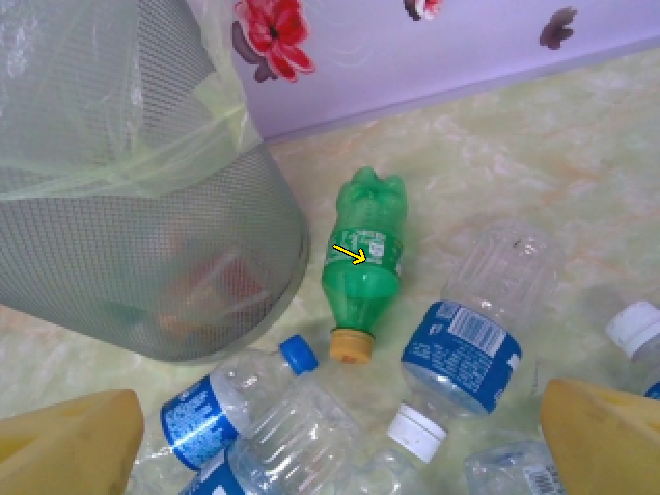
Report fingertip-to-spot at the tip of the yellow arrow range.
About 20.3 cm
